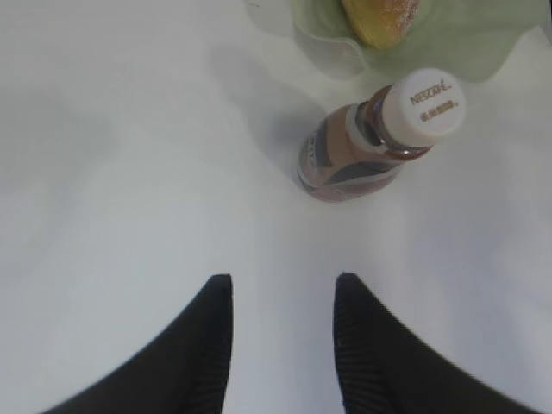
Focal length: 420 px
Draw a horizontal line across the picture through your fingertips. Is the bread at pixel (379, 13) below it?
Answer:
No.
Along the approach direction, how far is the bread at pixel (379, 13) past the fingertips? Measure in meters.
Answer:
Something like 0.234 meters.
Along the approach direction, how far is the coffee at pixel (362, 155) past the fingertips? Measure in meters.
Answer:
Something like 0.119 meters.
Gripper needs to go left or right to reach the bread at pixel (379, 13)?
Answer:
I'm going with right.
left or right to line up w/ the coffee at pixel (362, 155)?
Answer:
Going by the photo, right.
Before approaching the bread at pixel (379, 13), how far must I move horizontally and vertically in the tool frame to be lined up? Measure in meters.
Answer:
The gripper should go 0.071 meters right and 0.083 meters up.
